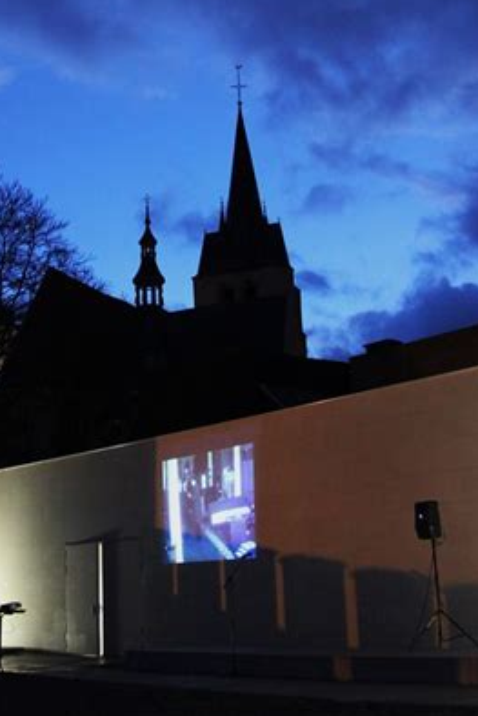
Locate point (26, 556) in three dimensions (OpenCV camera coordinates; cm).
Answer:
(-398, 371, 2329)

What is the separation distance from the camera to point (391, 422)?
15.8 metres

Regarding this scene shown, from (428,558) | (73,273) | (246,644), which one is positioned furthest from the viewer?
(73,273)

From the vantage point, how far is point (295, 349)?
201ft

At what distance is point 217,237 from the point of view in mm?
69487

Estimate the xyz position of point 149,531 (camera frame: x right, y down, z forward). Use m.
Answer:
(-1.43, 2.76, 19.95)

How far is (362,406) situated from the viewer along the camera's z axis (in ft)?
53.3

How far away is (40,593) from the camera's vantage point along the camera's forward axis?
75.4ft

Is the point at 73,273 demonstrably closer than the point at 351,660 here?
No

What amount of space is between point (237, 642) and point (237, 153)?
2100 inches

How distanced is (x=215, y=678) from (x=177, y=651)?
6.64 feet

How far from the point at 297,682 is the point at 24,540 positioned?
10.9 metres

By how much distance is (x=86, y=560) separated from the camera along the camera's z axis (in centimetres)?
2147

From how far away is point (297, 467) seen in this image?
676 inches

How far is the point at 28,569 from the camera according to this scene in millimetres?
23310

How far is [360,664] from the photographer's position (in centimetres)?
1322

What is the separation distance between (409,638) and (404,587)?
1.96ft

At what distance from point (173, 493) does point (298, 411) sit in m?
3.12

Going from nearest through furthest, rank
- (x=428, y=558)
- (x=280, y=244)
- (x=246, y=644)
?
(x=428, y=558) < (x=246, y=644) < (x=280, y=244)

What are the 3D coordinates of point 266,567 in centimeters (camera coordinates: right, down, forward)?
(38, 293, 1763)

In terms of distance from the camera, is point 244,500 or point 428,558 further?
point 244,500

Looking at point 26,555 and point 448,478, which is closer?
point 448,478

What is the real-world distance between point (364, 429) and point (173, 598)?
5093mm
